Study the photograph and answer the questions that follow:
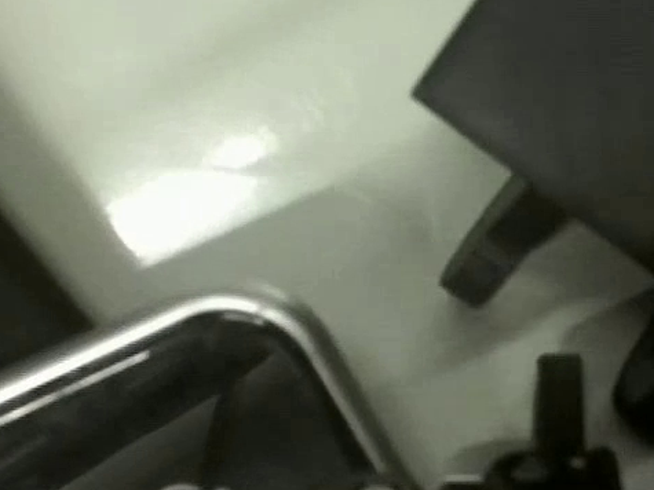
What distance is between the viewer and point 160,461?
6.79 inches

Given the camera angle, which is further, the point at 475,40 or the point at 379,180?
the point at 379,180

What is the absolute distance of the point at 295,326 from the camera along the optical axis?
169 mm

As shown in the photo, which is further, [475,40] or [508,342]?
[508,342]

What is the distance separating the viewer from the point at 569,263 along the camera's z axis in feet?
0.533

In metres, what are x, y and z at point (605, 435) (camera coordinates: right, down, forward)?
(0.048, 0.033, 0.169)

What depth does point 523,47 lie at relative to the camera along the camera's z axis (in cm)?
11.7

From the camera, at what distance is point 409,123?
163 millimetres

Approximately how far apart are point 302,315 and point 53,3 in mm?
63

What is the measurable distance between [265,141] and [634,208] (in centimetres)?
7.0

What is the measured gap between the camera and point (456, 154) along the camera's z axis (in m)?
0.163

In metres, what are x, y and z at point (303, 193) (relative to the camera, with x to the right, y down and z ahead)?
(-0.003, -0.008, 0.171)

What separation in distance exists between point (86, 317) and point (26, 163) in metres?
0.028

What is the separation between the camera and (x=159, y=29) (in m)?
0.171

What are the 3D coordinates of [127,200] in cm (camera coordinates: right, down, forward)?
(-3.2, -0.7, 18.0)

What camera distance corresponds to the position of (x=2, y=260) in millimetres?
170

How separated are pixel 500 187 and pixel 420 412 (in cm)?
4.3

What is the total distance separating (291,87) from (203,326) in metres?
0.041

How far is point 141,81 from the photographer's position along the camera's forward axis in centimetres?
17.4

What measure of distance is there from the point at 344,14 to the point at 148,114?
0.122ft
